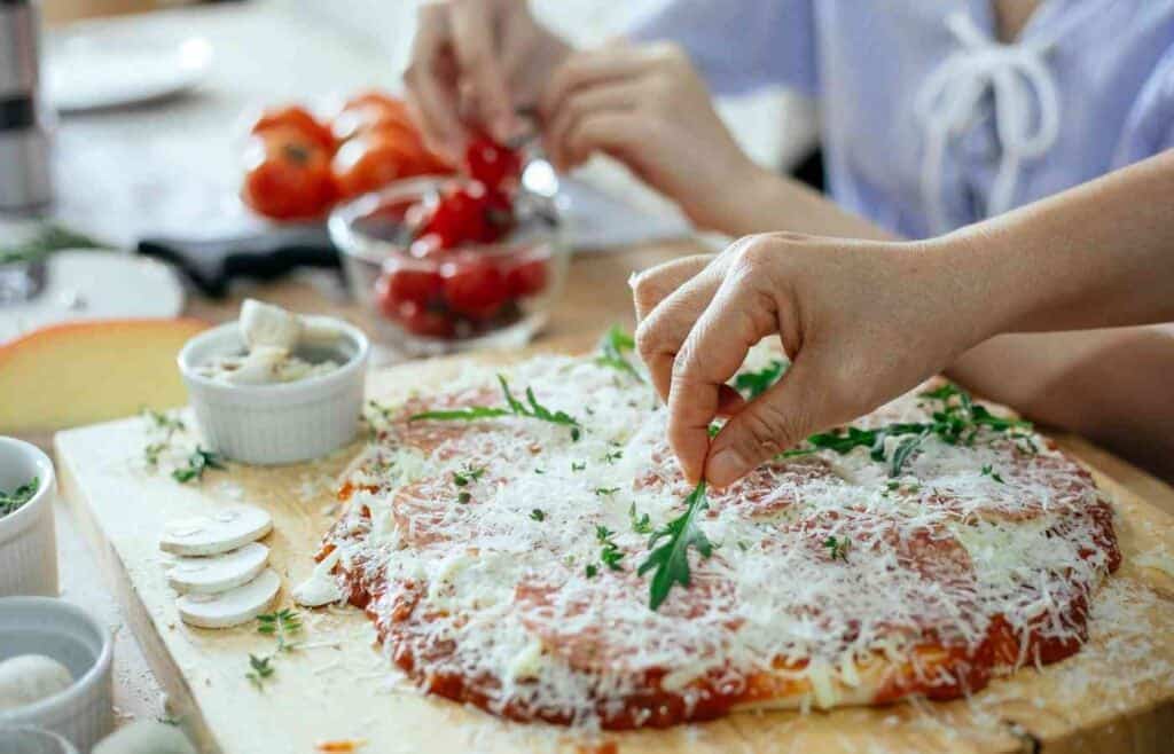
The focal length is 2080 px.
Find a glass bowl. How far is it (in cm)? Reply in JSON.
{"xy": [453, 275], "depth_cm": 112.8}
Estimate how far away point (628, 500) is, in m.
0.880
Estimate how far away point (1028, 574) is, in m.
0.846
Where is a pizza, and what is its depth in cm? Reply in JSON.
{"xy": [705, 580], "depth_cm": 82.9}
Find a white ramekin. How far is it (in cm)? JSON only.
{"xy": [275, 405], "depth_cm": 95.6}
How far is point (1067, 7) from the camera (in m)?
1.130
